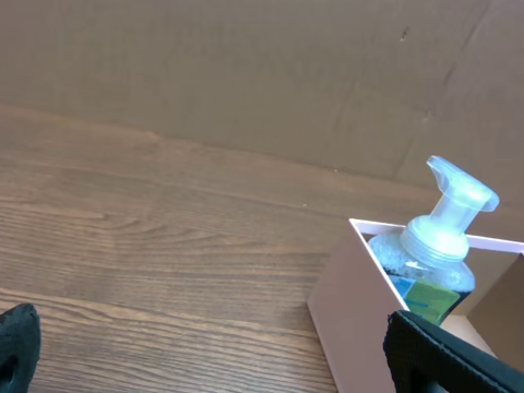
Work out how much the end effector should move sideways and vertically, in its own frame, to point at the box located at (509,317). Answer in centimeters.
Right 27.4 cm / down 17.2 cm
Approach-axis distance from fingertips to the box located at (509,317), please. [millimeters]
About 175 mm
